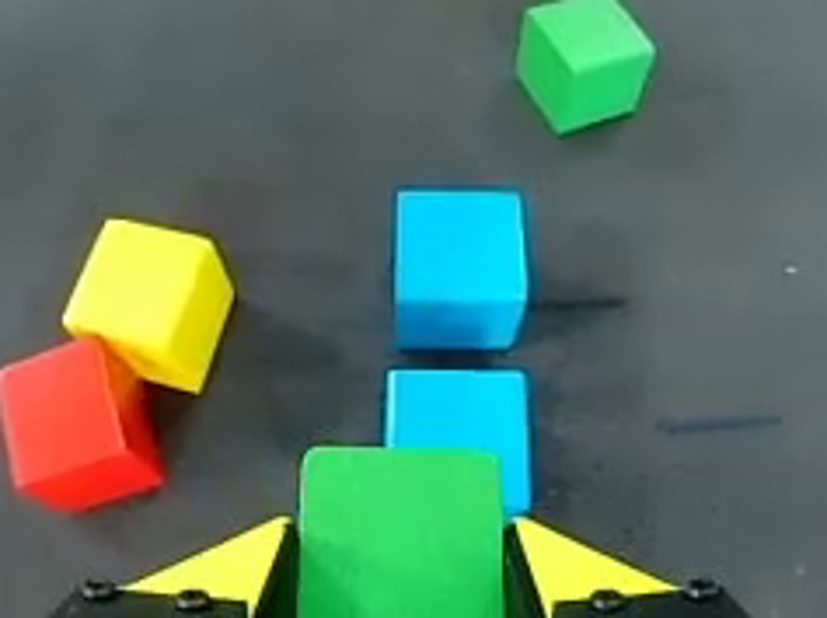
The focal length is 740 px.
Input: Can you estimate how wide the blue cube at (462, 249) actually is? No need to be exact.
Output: roughly 0.03 m
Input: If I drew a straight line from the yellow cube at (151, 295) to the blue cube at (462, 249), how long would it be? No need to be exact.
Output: roughly 0.07 m
